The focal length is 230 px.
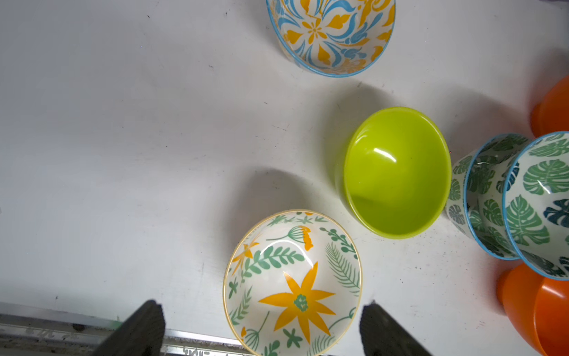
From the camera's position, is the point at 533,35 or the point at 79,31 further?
the point at 533,35

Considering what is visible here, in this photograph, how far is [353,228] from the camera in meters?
0.268

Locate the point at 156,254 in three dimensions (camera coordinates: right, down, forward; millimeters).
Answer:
(-122, 68, 211)

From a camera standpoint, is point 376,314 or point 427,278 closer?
point 376,314

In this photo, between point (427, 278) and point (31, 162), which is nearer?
point (31, 162)

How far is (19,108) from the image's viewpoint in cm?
18.0

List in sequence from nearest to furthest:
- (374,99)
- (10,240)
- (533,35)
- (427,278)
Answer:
(10,240) → (374,99) → (427,278) → (533,35)

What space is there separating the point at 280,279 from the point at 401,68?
262mm

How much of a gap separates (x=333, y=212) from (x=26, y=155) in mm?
292

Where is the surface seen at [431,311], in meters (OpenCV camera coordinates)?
(0.177, 0.153, 0.297)

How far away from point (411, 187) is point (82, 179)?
12.41 inches

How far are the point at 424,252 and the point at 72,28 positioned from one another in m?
0.424

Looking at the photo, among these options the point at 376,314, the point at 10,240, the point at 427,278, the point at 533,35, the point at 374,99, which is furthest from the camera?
the point at 533,35

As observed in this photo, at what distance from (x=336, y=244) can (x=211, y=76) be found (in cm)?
19.2

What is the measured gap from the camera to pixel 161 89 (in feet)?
0.695

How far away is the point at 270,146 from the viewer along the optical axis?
0.241m

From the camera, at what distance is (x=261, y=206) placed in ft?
0.784

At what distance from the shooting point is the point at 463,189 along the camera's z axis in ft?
0.778

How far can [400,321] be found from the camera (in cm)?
28.5

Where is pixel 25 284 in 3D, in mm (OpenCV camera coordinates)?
(-223, 86, 181)

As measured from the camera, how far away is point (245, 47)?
23.4 centimetres

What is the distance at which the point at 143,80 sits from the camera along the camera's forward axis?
0.680 feet

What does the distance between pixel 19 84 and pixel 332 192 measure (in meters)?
0.303
